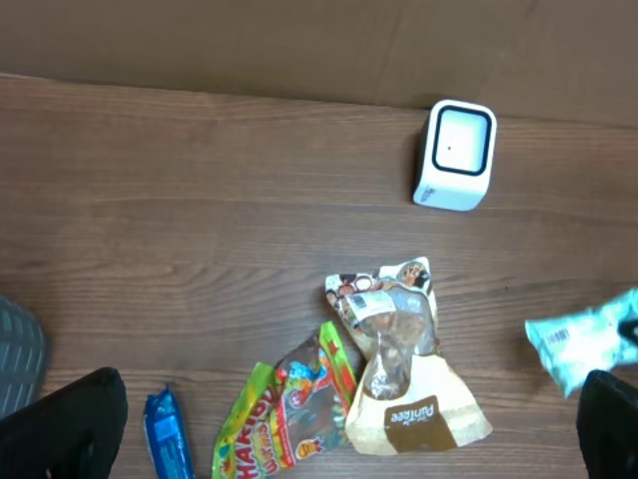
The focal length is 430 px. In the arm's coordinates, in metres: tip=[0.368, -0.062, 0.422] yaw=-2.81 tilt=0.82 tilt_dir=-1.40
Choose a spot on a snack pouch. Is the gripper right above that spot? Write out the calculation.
Snack pouch: pixel (415, 411)
Spot straight below the gripper: (284, 395)
Error right in the image ≈ 0.144 m
Error up in the image ≈ -0.016 m
Image right, in the arm's axes = (cos(yaw), sin(yaw)) = (cos(-2.81), sin(-2.81)) = (-0.946, -0.326)
Image up, in the arm's axes = (-sin(yaw), cos(yaw)) = (0.326, -0.946)
Move = error right × image right + error up × image up = 0.144 × (-0.946, -0.326) + (-0.016) × (0.326, -0.946) = (-0.141, -0.032) m
Target = tip + move = (0.368, -0.062) + (-0.141, -0.032) = (0.227, -0.094) m
Length of the move = √((-0.141)² + (-0.032)²) = 0.145 m
Lined up (within 0.02 m)? 0.145 ≥ 0.02, so no
